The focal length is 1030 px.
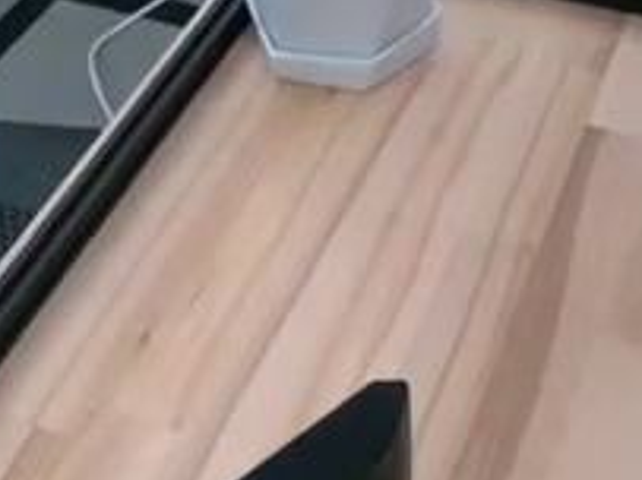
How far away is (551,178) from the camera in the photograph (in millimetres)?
612

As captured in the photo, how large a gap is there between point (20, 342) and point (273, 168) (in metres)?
0.18

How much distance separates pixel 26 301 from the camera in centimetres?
59.1

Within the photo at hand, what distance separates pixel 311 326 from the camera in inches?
22.23

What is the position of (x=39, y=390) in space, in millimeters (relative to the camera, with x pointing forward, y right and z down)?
(561, -144, 79)

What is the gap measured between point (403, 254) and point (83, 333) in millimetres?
180

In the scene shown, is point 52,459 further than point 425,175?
No

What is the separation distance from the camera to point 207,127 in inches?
26.52

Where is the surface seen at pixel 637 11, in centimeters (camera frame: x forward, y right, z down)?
(70.0, 22.3, -16.2)

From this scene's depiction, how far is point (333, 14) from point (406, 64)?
7.3 cm

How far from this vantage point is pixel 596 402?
1.676ft

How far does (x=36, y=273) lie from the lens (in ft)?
1.96

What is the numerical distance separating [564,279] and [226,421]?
0.20 metres

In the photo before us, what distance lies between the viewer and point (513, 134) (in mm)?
639

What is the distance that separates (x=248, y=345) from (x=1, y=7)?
180.7 cm

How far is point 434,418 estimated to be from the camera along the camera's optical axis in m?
0.52

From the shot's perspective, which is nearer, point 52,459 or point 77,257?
point 52,459

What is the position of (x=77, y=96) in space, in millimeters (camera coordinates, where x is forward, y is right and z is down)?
(1990, -441, -266)

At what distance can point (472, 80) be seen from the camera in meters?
0.68

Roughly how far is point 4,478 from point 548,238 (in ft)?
1.03
